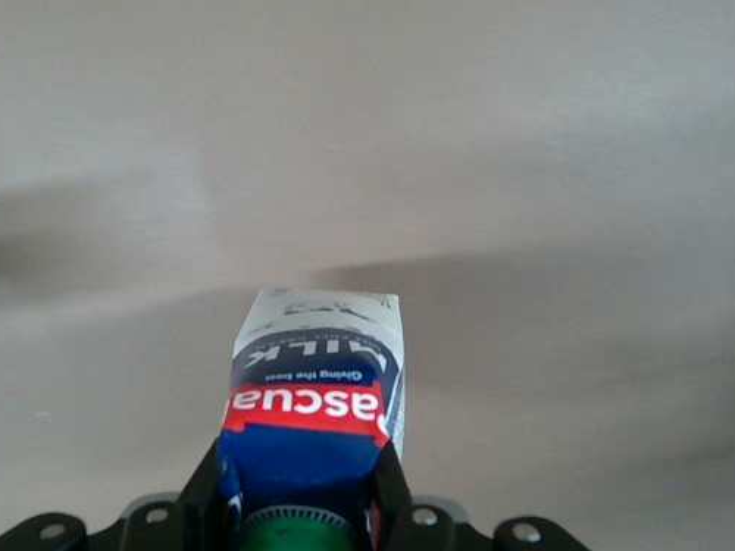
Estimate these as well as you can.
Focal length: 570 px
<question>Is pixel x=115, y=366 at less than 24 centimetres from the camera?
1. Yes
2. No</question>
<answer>2.</answer>
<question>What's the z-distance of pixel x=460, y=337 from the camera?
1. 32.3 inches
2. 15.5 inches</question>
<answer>2.</answer>
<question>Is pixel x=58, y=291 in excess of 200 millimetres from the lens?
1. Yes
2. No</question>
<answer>1.</answer>
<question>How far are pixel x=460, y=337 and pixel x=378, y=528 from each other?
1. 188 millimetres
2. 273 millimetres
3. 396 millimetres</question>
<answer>2.</answer>
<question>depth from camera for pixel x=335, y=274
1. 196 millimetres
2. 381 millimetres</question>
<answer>2.</answer>
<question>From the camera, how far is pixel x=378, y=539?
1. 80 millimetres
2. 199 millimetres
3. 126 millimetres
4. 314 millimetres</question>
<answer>3.</answer>
